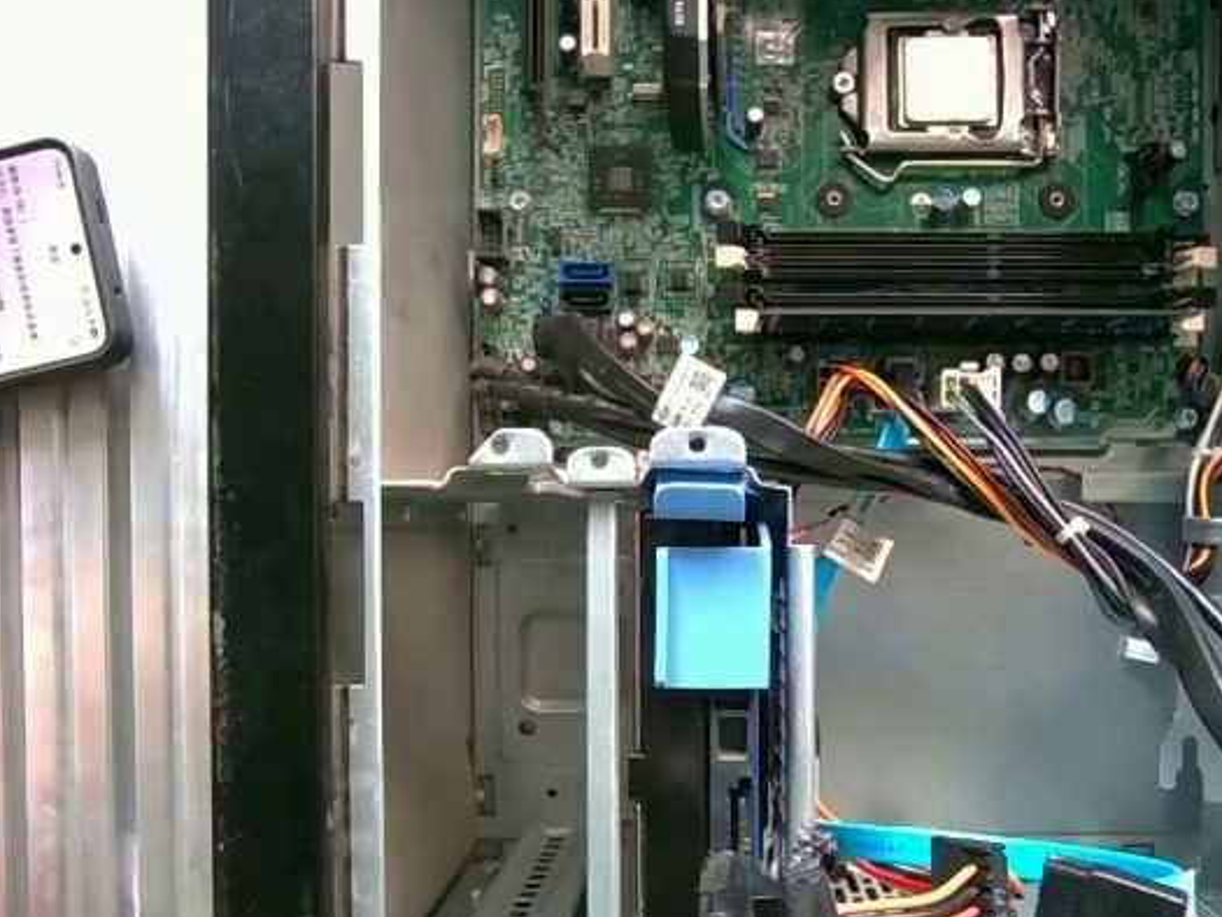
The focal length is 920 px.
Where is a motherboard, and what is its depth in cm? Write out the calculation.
Pixel: (927, 173)
Edge pixels: (478, 204), (1202, 204)
Size in pixels = 1202 - 478 = 724 px
Actual size ~ 24.2 cm
Depth = focal length * actual size / size in pixels = 920 * 24.2 / 724 = 30.8 cm
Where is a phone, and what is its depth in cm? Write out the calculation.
Pixel: (43, 282)
Edge pixels: (4, 150), (51, 375)
Size in pixels = sqrt((51 - 4)**2 + (375 - 150)**2) = 230 px
Actual size ~ 7.9 cm
Depth = focal length * actual size / size in pixels = 920 * 7.9 / 230 = 31.6 cm
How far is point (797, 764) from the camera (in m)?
0.180
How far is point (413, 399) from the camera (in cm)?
25.2
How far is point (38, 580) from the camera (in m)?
0.326
